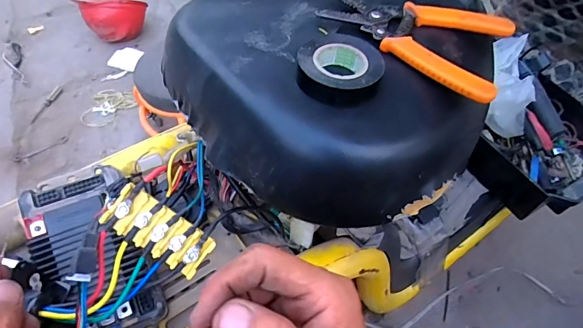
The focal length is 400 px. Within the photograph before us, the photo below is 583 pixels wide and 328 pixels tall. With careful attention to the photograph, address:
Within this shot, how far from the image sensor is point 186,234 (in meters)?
0.319

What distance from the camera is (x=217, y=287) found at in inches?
7.70

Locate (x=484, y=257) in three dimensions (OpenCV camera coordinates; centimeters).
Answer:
(44.7, 21.6, 92.8)

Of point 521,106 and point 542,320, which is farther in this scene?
point 542,320

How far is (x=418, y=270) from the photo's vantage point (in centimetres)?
60.7

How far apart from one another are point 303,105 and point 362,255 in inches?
7.93

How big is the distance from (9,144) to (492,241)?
135.6 centimetres

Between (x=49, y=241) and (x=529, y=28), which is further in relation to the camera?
(x=529, y=28)

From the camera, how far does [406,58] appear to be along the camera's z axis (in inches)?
11.96

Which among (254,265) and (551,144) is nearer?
(254,265)

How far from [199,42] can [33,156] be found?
42.90 inches

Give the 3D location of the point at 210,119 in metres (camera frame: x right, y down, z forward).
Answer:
(-0.062, -0.034, 0.307)

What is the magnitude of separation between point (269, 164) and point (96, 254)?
0.491 feet

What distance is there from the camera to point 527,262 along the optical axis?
914mm

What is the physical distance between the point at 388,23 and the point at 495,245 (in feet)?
2.590

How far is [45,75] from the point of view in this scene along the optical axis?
4.468 ft

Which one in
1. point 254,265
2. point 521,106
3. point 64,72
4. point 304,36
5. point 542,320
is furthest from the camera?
point 64,72

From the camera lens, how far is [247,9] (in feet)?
1.205

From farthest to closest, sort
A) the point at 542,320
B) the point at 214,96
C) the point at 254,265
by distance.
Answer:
1. the point at 542,320
2. the point at 214,96
3. the point at 254,265

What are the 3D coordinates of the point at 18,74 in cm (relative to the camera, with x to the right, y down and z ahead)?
(-92.6, -30.5, 135.9)

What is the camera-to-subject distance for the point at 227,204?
419mm

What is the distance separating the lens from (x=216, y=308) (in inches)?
7.64

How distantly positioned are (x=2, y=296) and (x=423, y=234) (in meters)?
0.522
